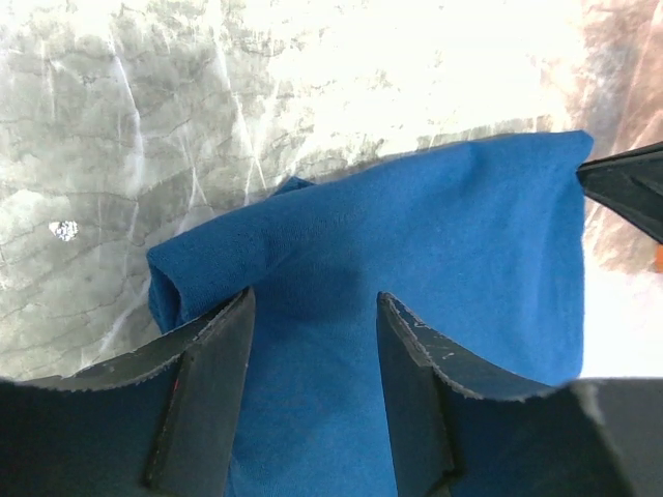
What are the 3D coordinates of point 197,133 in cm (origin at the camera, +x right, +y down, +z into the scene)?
(-4.5, -4.0, 13.7)

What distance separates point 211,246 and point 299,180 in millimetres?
49

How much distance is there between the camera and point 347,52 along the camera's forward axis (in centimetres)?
16.2

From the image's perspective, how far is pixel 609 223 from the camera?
364 mm

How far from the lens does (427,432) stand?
0.071 m

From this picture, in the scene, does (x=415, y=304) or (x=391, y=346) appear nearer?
(x=391, y=346)

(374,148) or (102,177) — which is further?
(374,148)

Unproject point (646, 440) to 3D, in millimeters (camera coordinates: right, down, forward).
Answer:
(24, 14, 30)

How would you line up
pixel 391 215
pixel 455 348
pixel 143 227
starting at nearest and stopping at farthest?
1. pixel 455 348
2. pixel 143 227
3. pixel 391 215

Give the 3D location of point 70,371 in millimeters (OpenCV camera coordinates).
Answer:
(-85, 40, 132)

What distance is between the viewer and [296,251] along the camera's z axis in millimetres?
154

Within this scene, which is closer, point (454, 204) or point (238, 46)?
point (238, 46)

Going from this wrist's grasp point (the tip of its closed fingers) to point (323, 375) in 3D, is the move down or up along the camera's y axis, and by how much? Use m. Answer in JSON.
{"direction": "down", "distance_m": 0.037}

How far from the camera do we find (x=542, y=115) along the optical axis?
0.256 meters

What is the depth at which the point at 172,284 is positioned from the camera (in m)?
0.131

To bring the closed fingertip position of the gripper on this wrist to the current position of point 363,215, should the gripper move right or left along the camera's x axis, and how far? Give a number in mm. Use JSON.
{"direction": "right", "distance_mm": 20}

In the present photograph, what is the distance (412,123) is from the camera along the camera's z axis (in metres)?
0.193

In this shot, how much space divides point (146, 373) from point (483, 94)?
21.4 cm

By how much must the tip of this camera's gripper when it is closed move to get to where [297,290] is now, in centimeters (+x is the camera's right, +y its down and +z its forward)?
(-0.7, -0.2, 1.3)

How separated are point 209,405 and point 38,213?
76 mm

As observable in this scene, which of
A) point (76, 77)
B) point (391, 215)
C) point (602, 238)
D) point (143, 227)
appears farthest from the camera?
point (602, 238)

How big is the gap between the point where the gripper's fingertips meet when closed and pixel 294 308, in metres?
0.018

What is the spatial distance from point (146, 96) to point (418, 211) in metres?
0.119

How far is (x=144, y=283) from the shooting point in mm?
139

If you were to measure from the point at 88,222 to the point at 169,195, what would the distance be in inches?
1.01

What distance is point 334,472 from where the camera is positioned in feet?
0.629

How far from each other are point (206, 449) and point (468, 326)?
0.169 m
